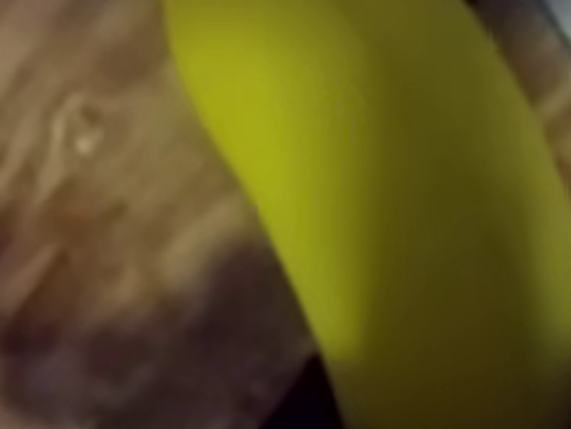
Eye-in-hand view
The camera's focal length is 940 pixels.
### Camera distance of the banana near x=365, y=203?
10.3 centimeters

### Judging from the image, how far is the surface at x=73, y=353 from the banana near x=365, y=203?
9.5 centimeters

### distance from the surface at x=410, y=396 to the surface at x=90, y=208?
8.3 centimeters

### Camera-to-surface at x=138, y=22 range?
14.9 centimeters

